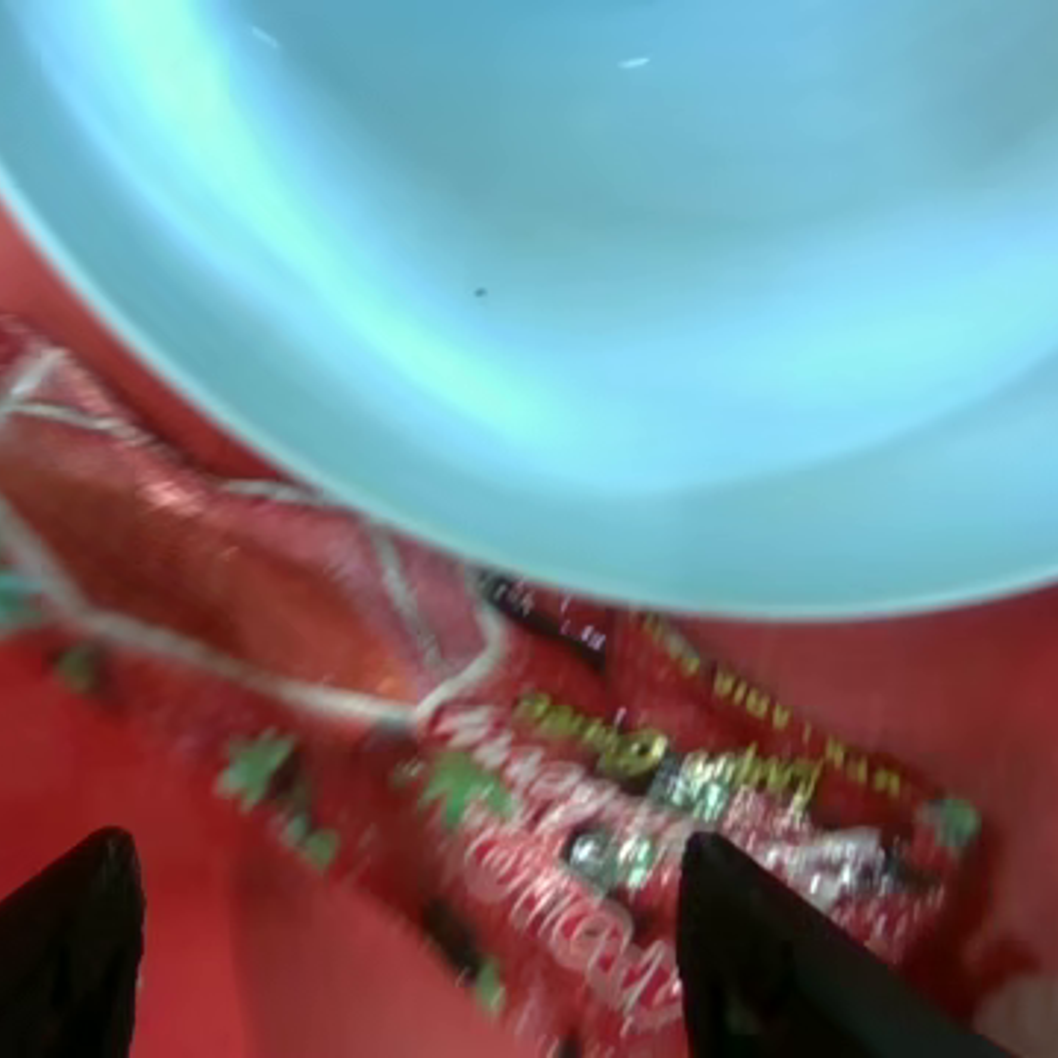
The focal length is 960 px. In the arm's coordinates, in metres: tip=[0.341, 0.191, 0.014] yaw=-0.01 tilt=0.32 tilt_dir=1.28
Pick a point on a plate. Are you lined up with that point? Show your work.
Plate: pixel (806, 307)
Where the gripper would land: (390, 783)
Offset right in the image ≈ 0.046 m
Offset up in the image ≈ 0.057 m
Image right, in the arm's axes = (cos(yaw), sin(yaw)) = (cos(-0.01), sin(-0.01)) = (1.000, -0.010)
Image up, in the arm's axes = (-sin(yaw), cos(yaw)) = (0.010, 1.000)
Move = offset right × image right + offset up × image up = 0.046 × (1.000, -0.010) + 0.057 × (0.010, 1.000) = (0.047, 0.057) m
Goal = tip + move = (0.341, 0.191) + (0.047, 0.057) = (0.388, 0.248) m
Length of the move = √(0.047² + 0.057²) = 0.074 m
Lined up (within 0.02 m)? 0.074 ≥ 0.02, so no
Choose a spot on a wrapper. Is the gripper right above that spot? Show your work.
Wrapper: pixel (486, 739)
Where the gripper would land: (390, 783)
Offset right in the image ≈ 0.012 m
Offset up in the image ≈ 0.005 m
Image right, in the arm's axes = (cos(yaw), sin(yaw)) = (cos(-0.01), sin(-0.01)) = (1.000, -0.010)
Image up, in the arm's axes = (-sin(yaw), cos(yaw)) = (0.010, 1.000)
Move = offset right × image right + offset up × image up = 0.012 × (1.000, -0.010) + 0.005 × (0.010, 1.000) = (0.012, 0.005) m
Goal = tip + move = (0.341, 0.191) + (0.012, 0.005) = (0.353, 0.196) m
Length of the move = √(0.012² + 0.005²) = 0.013 m
Lined up (within 0.02 m)? 0.013 < 0.02, so yes
